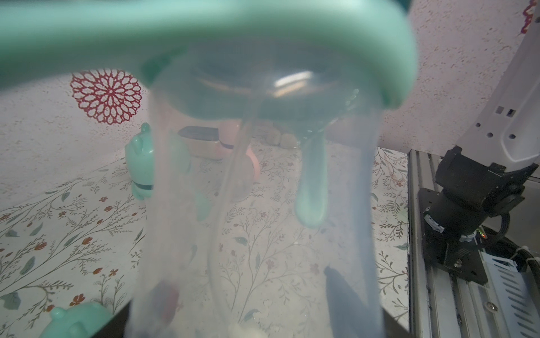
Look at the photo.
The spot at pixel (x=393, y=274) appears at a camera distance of 28.7 cm.
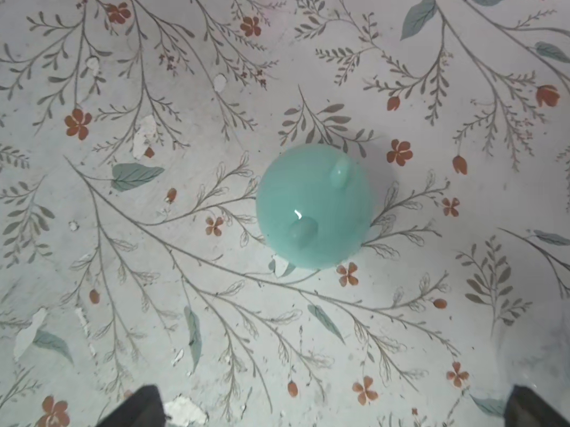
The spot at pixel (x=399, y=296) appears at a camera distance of 21.1 cm.
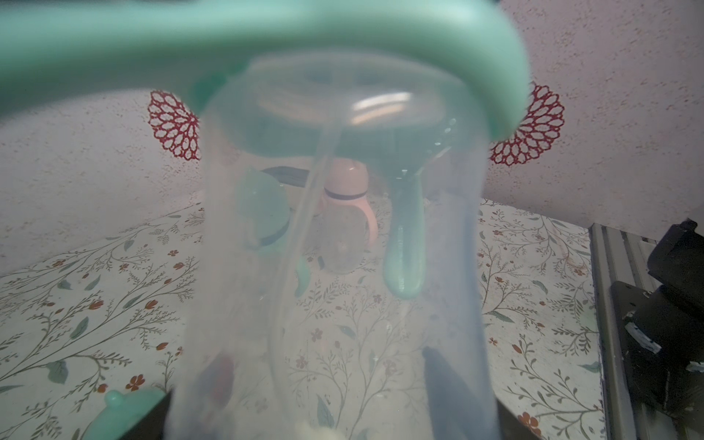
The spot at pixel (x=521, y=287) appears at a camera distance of 37.7 cm.
